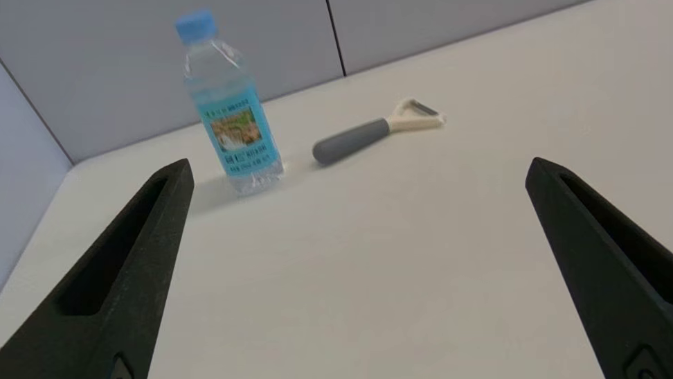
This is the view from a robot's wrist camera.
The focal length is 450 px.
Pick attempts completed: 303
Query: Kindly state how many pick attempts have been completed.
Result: A total of 303 pick attempts have been completed.
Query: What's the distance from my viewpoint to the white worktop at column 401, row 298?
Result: 31.0 cm
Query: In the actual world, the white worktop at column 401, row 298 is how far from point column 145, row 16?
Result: 46.1 cm
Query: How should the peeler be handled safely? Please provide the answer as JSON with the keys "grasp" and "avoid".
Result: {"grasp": "the handle", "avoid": "the blade"}
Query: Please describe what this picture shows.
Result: The picture shows a clear plastic bottle with a blue cap and a blue label beside a peeler with a dark grey handle on a pale work surface, with two dark gripper fingers at the edges of the view.
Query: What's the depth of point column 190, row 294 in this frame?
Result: 36.5 cm
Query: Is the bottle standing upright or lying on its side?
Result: The bottle is standing upright.
